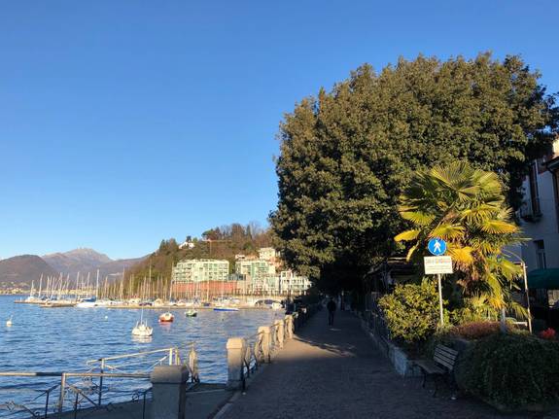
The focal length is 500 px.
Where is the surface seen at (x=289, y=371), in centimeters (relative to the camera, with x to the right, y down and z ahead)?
(27, 441, 1354)

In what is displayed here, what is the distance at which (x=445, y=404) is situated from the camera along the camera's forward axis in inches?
340

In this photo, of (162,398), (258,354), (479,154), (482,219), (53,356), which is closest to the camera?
(162,398)

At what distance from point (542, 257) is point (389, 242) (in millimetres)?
9575

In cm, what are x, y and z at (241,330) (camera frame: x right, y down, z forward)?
(-497, 1582, 6544)

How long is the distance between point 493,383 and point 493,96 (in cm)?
1394

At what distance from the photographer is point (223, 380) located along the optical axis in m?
19.9

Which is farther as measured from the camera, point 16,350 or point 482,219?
point 16,350

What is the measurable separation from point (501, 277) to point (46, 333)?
57.5 m

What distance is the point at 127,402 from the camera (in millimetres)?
13067

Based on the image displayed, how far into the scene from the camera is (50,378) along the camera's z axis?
23.8 metres

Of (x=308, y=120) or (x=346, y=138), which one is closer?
(x=346, y=138)

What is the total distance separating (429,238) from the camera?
467 inches

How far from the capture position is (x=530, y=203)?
25408mm

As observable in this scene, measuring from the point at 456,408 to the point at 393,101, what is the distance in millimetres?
13227

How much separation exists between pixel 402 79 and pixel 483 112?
3821mm

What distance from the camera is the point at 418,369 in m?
11.4

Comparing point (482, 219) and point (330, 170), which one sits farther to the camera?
point (330, 170)

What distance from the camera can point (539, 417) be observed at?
735 cm

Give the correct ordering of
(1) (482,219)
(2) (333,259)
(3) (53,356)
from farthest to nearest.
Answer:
(3) (53,356), (2) (333,259), (1) (482,219)

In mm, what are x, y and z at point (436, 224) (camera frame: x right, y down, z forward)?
(3774, 349, 11941)

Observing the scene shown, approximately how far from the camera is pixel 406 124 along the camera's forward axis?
17.9 m

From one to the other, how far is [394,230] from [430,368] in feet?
30.5
